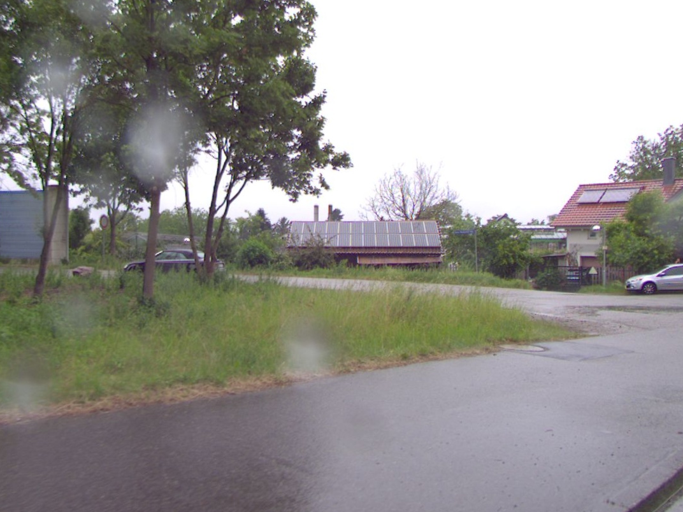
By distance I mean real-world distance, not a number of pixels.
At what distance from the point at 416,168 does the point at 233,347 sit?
40.6m

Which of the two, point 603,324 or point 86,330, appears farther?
point 603,324

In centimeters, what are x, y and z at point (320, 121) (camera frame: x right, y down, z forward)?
(-67, -386, 1904)

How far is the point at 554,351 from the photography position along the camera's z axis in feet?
32.7

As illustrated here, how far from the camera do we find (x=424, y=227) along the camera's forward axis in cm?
4424

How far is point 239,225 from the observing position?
4201cm

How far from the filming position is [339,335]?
29.6 ft

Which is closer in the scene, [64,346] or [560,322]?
[64,346]

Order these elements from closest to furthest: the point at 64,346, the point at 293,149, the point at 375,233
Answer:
the point at 64,346, the point at 293,149, the point at 375,233

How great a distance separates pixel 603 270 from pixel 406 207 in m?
15.3

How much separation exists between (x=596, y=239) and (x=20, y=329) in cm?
4430

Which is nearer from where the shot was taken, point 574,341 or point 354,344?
point 354,344

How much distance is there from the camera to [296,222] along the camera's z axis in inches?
1772

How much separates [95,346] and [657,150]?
3594 inches

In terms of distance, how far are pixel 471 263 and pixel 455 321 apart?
75.6 ft

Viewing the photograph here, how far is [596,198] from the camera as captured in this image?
48.5m

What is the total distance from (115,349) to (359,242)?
119ft

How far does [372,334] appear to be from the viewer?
9279mm

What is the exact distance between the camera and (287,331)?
9.05 meters

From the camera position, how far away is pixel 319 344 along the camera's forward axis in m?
8.68

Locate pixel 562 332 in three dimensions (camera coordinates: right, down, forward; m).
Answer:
(3.82, 1.30, 12.02)

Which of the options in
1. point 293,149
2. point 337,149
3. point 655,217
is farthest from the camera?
point 655,217

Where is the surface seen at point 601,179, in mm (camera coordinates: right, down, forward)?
(18918, -5432, 50867)
